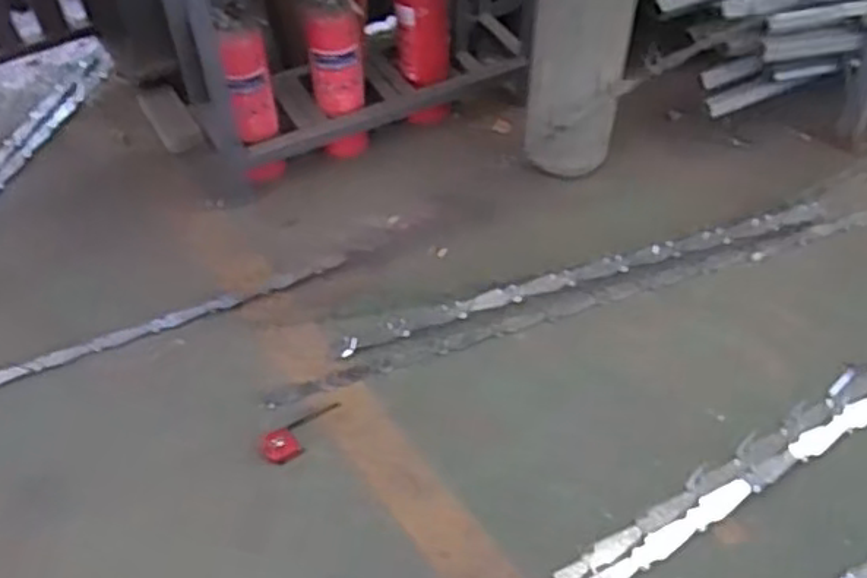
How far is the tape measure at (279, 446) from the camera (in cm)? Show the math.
Endpoints: (262, 456), (297, 438)
Actual size ≈ 7.6 cm
Size in the image = √((297 − 262)² + (456 − 438)²) = 39 px
Focal length ≈ 820 px
Distance from the camera = focal length × actual size / size in the image = 820 × 7.6 / 39 = 159.8 cm
